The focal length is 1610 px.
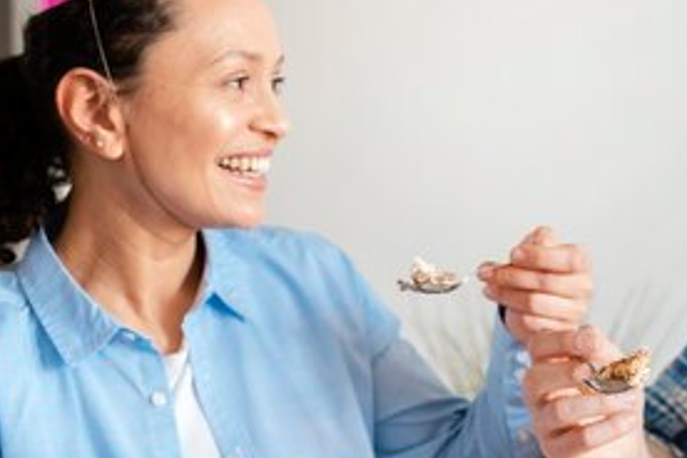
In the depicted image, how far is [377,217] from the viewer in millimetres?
3955

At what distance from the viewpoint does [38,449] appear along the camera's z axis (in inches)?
63.6

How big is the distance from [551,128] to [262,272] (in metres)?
1.92

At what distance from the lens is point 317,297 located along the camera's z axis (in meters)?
1.93

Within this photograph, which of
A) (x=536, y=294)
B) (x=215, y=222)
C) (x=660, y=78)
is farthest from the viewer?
(x=660, y=78)

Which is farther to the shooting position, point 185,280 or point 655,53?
point 655,53

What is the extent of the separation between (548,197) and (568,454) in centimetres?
219

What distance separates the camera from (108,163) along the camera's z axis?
1844mm

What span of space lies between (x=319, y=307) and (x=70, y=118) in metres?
0.36

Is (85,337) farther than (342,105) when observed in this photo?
No

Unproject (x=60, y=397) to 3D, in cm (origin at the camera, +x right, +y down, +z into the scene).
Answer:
(-29, 17, 166)

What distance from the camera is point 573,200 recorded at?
3.67 metres

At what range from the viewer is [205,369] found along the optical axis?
5.84ft

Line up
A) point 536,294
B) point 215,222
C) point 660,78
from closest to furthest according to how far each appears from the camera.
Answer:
1. point 536,294
2. point 215,222
3. point 660,78

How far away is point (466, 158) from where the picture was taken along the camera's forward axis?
385 cm

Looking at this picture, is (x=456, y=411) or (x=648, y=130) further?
(x=648, y=130)

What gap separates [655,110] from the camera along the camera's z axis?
11.7ft

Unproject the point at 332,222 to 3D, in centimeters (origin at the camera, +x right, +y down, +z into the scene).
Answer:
(-3, -1, 402)

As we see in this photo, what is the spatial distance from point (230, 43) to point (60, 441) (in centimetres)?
48

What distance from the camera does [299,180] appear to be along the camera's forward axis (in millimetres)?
4066

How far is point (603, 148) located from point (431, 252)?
19.6 inches

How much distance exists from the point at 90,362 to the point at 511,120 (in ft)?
7.31

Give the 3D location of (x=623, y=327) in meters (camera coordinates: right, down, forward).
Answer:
(0.61, 0.22, 3.52)
